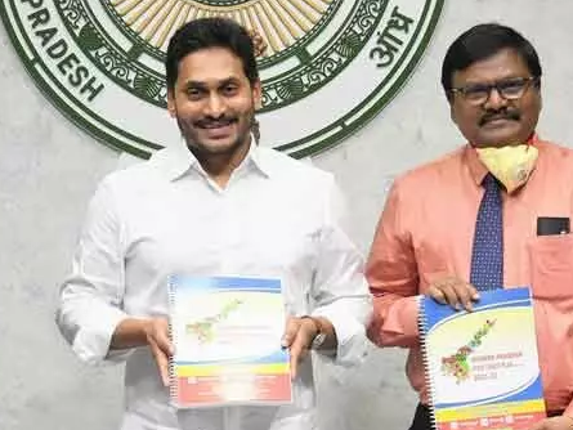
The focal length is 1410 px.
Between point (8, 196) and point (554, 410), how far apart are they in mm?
1783

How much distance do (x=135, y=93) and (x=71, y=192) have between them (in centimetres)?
34

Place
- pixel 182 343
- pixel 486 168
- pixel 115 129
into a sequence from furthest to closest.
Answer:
pixel 115 129, pixel 486 168, pixel 182 343

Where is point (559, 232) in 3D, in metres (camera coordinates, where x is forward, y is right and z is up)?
(3.11, 0.60, -0.04)

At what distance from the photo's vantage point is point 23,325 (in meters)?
4.08

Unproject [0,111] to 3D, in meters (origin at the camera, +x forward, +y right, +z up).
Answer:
(4.05, -0.83, 0.30)

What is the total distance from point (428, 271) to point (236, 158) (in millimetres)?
496

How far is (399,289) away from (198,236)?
20.9 inches

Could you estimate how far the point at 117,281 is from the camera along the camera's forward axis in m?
3.02

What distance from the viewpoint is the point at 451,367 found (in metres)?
2.78

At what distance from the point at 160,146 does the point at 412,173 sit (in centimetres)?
102

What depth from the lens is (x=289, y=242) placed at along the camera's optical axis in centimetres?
301

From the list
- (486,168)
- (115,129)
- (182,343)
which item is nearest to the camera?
(182,343)

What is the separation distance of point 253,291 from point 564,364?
758 millimetres

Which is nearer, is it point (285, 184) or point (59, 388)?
point (285, 184)

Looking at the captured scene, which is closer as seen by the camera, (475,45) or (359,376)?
(475,45)

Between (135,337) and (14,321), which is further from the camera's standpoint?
(14,321)

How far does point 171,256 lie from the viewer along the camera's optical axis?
297cm

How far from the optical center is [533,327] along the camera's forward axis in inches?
110

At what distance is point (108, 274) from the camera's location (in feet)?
9.88

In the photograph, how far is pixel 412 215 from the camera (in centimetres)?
320

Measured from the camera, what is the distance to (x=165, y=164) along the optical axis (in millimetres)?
3073

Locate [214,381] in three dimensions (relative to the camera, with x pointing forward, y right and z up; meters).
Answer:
(2.70, -0.14, -0.32)
